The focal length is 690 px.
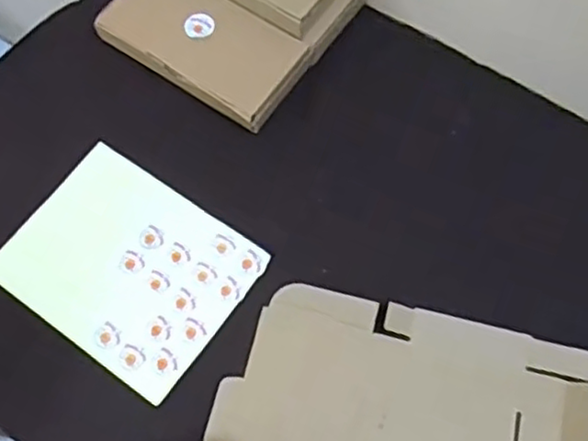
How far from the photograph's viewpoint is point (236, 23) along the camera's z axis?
691 mm

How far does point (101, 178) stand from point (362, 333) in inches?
11.44

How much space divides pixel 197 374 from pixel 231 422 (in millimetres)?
49

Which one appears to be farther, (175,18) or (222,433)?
(175,18)

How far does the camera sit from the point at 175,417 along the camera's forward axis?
571 mm

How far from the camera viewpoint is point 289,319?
23.82 inches

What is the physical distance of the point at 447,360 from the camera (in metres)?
0.60

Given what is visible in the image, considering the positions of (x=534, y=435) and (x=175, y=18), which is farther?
(x=175, y=18)

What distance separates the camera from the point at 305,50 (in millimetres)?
687

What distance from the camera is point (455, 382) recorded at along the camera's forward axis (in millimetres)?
592

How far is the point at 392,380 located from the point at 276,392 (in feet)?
0.33

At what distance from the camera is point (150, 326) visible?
60.5 centimetres

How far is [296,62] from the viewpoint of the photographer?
682 millimetres

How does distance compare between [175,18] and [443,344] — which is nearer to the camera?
[443,344]

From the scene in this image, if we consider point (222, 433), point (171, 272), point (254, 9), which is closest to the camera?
point (222, 433)

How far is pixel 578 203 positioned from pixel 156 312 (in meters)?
0.50

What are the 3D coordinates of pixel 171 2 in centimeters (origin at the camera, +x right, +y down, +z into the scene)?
(-12.6, -22.4, 69.6)

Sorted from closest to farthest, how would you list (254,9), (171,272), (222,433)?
(222,433)
(171,272)
(254,9)

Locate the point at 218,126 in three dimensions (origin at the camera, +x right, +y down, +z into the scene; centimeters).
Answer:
(-7.8, -9.6, 69.8)

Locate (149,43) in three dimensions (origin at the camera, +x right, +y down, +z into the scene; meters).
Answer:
(-0.145, -0.178, 0.681)

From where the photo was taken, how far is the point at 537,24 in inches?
25.86

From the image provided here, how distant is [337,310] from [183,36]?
314 mm

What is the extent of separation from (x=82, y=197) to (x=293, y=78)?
0.24 metres
